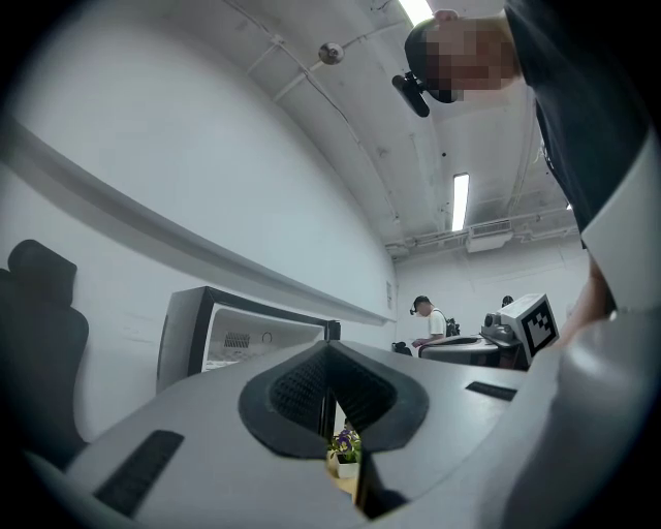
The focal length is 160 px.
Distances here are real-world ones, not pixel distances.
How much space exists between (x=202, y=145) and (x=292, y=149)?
856mm

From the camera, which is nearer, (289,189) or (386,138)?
(289,189)

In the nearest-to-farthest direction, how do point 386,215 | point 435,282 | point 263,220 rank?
point 263,220 → point 386,215 → point 435,282

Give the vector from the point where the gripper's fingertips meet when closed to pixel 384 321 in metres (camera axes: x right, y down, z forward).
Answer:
(1.063, 1.057, 2.686)

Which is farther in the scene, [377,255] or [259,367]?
[377,255]

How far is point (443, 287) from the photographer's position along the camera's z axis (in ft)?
9.744

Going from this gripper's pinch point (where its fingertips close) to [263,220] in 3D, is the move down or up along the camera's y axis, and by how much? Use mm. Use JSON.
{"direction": "up", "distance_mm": 323}

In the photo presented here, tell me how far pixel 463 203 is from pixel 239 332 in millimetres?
2709

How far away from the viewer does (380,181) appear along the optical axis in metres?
1.857

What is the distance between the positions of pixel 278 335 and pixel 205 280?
497 mm

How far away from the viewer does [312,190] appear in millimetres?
1396

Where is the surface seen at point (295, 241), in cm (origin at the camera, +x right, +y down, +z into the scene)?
(-23.9, -16.6, 111.2)

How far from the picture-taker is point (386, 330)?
2.817 metres

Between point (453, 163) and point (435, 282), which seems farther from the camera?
point (435, 282)

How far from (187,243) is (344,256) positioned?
1.365 m

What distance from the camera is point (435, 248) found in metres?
3.320

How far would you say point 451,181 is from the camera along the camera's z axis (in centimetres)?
194.4

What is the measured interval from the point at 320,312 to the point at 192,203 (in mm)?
1226

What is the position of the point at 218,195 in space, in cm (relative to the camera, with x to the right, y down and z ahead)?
(-57.9, -35.9, 68.0)

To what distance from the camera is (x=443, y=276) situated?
3.056 metres

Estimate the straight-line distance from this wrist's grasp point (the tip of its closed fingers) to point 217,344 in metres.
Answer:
0.455

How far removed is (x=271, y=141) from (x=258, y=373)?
1508 mm

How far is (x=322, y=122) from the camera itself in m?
1.374

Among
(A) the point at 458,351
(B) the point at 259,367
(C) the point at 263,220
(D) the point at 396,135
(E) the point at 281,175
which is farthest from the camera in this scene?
(D) the point at 396,135

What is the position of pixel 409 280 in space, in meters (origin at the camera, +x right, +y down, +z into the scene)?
(1.907, 0.390, 3.436)

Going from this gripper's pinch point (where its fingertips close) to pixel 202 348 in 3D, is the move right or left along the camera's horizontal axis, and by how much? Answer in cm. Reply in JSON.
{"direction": "left", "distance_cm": 20.1}

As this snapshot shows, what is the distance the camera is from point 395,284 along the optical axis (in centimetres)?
341.5
